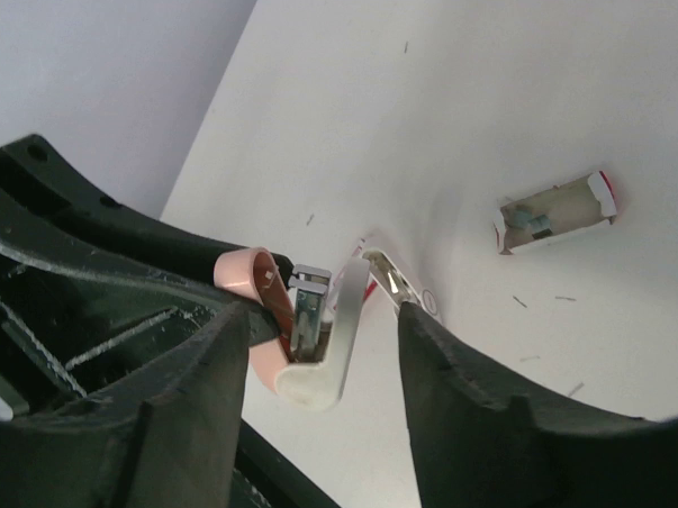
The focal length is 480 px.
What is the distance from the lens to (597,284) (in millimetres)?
311

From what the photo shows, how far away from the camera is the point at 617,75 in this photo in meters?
0.343

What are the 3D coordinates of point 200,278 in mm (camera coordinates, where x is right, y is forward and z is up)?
(-50, 174, -9)

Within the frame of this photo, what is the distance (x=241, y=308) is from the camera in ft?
0.445

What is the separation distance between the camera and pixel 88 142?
2.239 feet

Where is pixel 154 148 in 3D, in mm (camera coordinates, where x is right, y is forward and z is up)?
(-288, 748, 164)

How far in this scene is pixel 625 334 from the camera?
0.958 ft

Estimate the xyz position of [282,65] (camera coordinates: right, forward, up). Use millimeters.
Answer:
(-74, 629, 246)

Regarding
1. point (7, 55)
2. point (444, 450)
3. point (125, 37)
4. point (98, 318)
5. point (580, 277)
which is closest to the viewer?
point (444, 450)

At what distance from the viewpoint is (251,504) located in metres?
0.432

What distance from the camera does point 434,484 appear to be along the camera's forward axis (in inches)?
4.01

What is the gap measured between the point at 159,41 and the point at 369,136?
1.397ft

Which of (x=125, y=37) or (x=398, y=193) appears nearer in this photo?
(x=398, y=193)

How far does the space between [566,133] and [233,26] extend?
616 mm

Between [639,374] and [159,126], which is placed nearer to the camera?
[639,374]

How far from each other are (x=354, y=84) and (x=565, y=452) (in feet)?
1.703

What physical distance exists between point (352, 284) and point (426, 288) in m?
0.222

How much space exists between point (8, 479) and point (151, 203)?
2.568 ft

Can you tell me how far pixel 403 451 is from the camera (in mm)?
359

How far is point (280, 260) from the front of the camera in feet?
0.632

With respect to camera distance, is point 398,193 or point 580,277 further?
point 398,193

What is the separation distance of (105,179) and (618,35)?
0.659 m

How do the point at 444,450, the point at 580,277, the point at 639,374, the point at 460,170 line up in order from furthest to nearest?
the point at 460,170 > the point at 580,277 > the point at 639,374 > the point at 444,450
